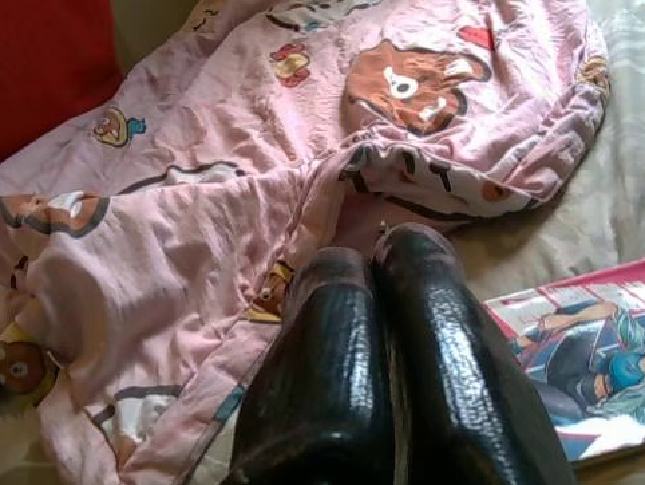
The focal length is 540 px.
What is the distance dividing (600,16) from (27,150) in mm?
787

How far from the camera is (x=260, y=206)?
50.7cm

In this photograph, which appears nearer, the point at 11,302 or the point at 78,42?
the point at 11,302

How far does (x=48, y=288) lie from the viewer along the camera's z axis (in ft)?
1.448

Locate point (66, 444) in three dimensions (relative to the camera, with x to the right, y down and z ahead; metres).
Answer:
(-0.199, 0.157, 0.423)

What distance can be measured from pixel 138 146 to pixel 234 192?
0.272 meters

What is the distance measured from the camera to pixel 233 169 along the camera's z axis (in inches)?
24.97

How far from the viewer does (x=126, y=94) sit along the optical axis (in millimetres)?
806

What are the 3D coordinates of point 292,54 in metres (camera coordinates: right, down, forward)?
(-0.046, -0.286, 0.827)

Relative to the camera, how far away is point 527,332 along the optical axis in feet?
1.303

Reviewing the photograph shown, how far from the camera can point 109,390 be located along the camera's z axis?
442 millimetres

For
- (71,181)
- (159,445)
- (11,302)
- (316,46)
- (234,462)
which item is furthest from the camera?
(316,46)

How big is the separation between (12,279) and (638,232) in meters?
0.571

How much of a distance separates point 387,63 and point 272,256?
37.4cm

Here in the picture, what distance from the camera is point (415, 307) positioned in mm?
71

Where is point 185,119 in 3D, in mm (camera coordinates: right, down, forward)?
(-185, -165, 740)

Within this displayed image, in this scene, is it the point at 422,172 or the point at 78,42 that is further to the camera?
the point at 78,42

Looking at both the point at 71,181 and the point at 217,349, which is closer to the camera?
the point at 217,349

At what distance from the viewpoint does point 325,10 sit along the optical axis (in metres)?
0.910

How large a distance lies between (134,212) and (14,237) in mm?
117

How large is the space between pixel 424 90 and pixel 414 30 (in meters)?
0.173

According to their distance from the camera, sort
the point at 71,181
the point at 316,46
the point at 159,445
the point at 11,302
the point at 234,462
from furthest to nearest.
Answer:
the point at 316,46 → the point at 71,181 → the point at 11,302 → the point at 159,445 → the point at 234,462

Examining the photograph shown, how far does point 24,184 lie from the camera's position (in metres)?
0.656
